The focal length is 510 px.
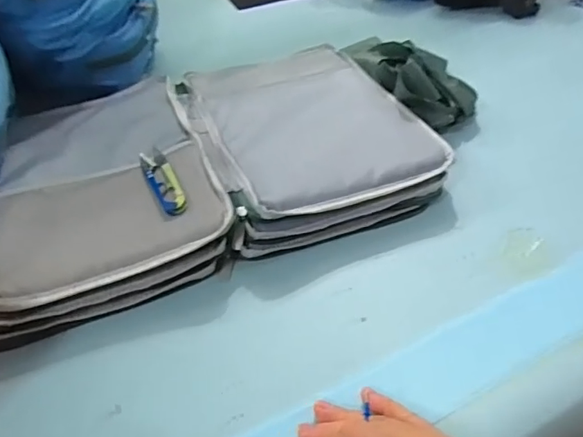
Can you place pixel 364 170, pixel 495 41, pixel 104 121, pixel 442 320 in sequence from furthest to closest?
pixel 495 41 → pixel 104 121 → pixel 364 170 → pixel 442 320

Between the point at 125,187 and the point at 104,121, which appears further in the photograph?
the point at 104,121

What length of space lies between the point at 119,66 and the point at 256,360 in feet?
1.545

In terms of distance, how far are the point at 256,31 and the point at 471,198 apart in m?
0.508

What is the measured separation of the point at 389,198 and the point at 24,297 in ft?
1.115

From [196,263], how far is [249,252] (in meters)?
0.052

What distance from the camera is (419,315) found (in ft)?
1.449

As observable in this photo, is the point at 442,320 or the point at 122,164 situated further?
the point at 122,164

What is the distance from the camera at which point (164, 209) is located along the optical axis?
1.587ft

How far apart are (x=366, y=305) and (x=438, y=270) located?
7.9cm

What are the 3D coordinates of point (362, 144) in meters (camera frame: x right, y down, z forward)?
(0.077, -0.080, 0.552)

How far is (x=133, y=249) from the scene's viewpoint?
479 millimetres

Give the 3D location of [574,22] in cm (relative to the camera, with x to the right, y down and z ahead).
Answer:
(46.9, -32.5, 83.9)

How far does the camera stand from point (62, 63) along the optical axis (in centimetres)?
64.4

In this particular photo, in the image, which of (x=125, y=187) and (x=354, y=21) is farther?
(x=354, y=21)

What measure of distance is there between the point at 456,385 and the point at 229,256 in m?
0.232

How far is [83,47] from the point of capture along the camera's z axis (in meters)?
0.647

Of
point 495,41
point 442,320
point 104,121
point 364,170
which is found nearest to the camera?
point 442,320

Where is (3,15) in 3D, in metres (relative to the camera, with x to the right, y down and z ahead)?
(-0.331, -0.234, 0.582)

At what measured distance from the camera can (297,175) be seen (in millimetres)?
515

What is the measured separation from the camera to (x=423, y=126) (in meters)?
0.570

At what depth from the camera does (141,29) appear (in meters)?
0.695

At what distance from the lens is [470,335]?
1.385ft
